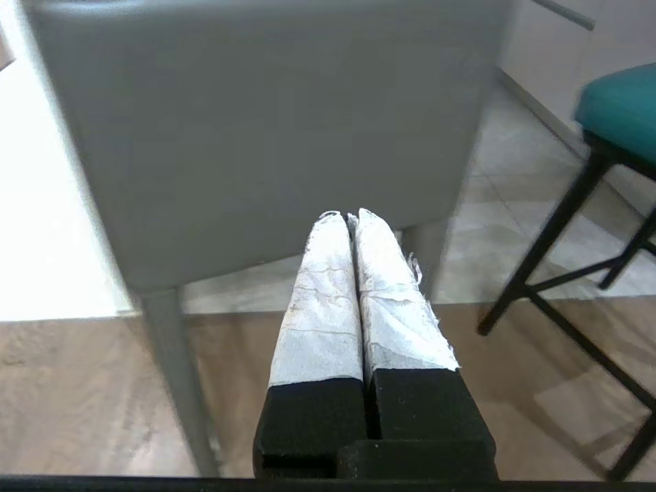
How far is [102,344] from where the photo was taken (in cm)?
101.1

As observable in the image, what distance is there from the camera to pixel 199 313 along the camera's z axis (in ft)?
3.55

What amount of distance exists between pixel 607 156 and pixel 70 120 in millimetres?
714

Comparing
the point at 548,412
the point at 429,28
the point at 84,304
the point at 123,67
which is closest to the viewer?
the point at 123,67

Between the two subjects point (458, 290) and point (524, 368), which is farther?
point (458, 290)

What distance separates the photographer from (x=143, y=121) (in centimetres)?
31.6

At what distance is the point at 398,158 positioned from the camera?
0.44 m

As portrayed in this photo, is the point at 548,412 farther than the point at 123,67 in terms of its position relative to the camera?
Yes

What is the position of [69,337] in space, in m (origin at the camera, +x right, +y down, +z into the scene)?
(-0.615, 0.217, 1.023)

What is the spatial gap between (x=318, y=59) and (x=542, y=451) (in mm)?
863

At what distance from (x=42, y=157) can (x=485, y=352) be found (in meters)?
1.66

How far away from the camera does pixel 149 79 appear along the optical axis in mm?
301

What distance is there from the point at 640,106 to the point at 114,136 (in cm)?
66.8

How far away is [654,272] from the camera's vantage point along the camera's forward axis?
125.0cm

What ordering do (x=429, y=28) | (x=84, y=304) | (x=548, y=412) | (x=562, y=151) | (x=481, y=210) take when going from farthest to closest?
1. (x=562, y=151)
2. (x=481, y=210)
3. (x=84, y=304)
4. (x=548, y=412)
5. (x=429, y=28)

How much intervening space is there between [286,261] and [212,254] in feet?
2.64

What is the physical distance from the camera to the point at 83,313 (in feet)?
3.54

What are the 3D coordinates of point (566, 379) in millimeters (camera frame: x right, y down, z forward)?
(524, 294, 989)

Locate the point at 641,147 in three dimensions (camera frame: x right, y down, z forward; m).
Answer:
(0.427, -0.134, 0.621)

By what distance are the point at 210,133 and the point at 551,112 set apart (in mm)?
1845

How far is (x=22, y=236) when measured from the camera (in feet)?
4.22

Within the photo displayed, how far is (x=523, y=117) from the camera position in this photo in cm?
198.7

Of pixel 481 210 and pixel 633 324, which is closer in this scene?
pixel 633 324
